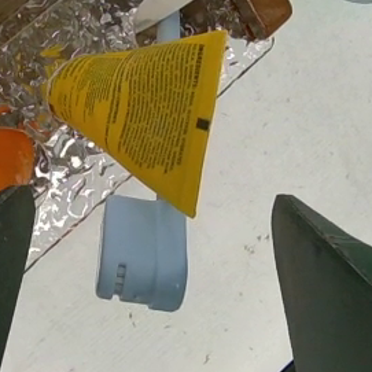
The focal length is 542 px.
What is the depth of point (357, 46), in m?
0.394
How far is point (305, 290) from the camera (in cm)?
11.4
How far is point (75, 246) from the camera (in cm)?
33.2
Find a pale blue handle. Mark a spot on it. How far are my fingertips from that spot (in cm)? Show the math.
Where the fingertips would meet: pixel (150, 202), depth ≈ 14.9 cm
Pale blue handle: pixel (144, 258), depth ≈ 13.1 cm
Forward = object depth - fingertip depth = 13.1 - 14.9 = -1.8 cm
Right of the fingertips ≈ -0.1 cm
Down from the fingertips ≈ 1.2 cm
Distance = sqrt(forward^2 + right^2 + down^2) = sqrt((-1.8)^2 + (-0.1)^2 + 1.2^2) = 2.2 cm
